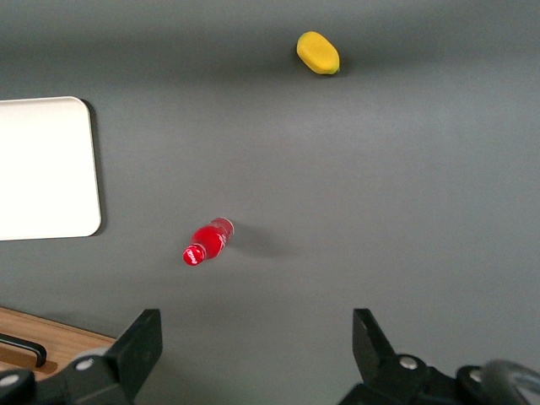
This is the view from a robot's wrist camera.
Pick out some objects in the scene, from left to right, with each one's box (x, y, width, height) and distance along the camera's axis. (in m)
- red bottle: [183, 218, 51, 48], 0.493 m
- yellow mango: [297, 31, 43, 43], 0.540 m

